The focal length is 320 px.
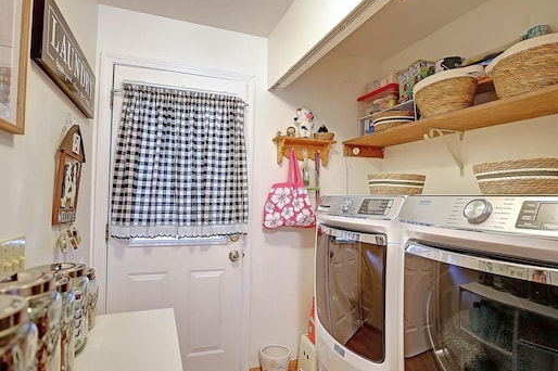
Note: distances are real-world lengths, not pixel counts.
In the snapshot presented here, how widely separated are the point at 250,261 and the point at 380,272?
3.61ft

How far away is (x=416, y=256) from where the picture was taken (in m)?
1.10

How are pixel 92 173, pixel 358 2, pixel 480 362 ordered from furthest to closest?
pixel 92 173
pixel 358 2
pixel 480 362

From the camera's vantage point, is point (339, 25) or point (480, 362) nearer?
point (480, 362)

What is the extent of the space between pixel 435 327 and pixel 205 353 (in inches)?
61.0

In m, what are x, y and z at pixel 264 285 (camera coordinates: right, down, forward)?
(-0.10, 0.70, 2.21)

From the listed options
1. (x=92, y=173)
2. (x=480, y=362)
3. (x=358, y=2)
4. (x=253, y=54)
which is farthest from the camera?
(x=253, y=54)

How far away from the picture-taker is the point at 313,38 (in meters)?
1.60

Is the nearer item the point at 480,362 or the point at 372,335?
the point at 480,362

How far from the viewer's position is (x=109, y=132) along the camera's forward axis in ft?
6.27

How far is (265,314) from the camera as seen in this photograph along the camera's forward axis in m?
2.21

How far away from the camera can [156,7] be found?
6.36 feet

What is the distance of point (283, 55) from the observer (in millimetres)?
1970

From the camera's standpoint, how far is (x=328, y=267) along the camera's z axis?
1640mm

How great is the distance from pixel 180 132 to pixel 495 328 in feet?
5.89

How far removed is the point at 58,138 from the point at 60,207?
0.84 ft

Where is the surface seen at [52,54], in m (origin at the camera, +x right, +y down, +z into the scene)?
(-0.70, -0.40, 0.99)

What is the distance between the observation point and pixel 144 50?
2.01 m

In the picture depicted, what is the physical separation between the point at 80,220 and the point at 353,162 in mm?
1837

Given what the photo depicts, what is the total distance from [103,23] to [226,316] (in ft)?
6.50

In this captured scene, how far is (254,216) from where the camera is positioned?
2.20m

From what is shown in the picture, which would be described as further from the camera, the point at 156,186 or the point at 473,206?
the point at 156,186

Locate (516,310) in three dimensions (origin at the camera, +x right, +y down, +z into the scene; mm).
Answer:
(601, 318, 803)
